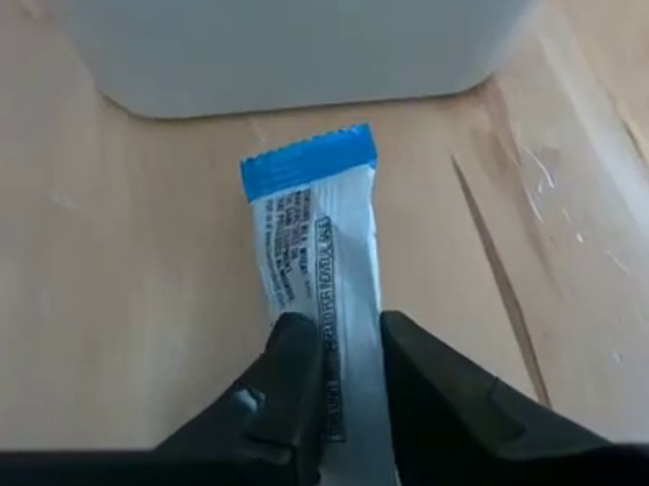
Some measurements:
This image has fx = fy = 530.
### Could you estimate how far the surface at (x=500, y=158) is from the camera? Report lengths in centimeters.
15.2

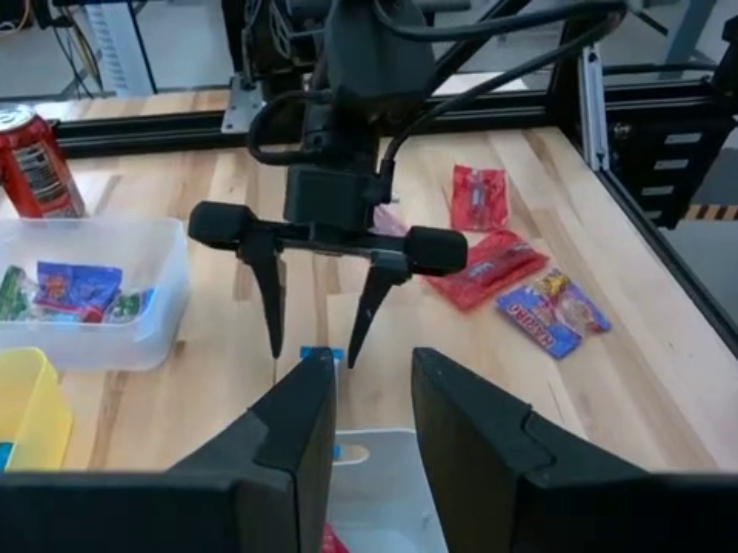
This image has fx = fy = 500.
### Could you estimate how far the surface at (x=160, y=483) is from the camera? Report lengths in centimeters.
3.4

